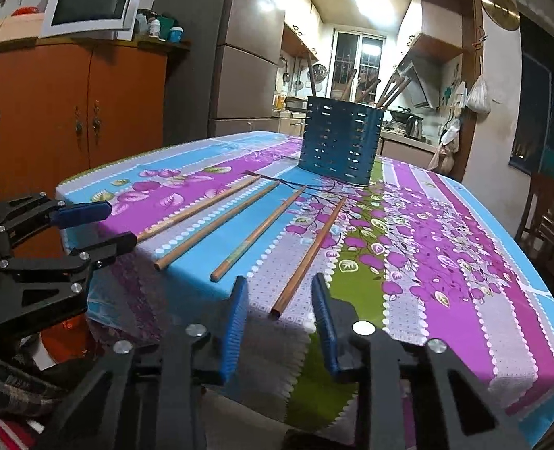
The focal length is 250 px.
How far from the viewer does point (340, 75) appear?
10.303ft

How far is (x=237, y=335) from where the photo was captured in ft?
0.283

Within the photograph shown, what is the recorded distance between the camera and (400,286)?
0.603 feet

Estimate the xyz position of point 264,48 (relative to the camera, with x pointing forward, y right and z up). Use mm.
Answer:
(1098, -72, 962)

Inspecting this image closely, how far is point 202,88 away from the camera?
957 millimetres

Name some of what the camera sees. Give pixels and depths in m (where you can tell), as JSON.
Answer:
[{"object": "dark wooden chair", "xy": [541, 206]}, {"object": "microwave", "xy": [89, 6]}, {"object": "blue perforated utensil holder", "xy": [339, 142], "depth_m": 0.399}, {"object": "orange cabinet", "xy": [77, 119]}]

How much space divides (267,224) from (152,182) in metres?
0.202

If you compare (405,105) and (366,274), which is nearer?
(366,274)

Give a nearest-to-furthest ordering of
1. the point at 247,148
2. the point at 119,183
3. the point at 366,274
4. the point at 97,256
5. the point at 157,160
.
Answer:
1. the point at 97,256
2. the point at 366,274
3. the point at 119,183
4. the point at 157,160
5. the point at 247,148

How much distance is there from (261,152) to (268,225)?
1.180 feet

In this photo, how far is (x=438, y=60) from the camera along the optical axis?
1543 millimetres

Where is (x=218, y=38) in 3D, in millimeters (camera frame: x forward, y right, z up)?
(835, -260, 814)

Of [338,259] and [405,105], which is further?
[405,105]

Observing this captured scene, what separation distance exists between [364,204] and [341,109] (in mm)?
170

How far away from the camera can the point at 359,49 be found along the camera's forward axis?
286.5 centimetres

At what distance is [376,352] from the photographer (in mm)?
65

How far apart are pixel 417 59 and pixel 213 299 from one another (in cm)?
265.0

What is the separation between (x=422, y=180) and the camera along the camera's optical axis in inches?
22.27
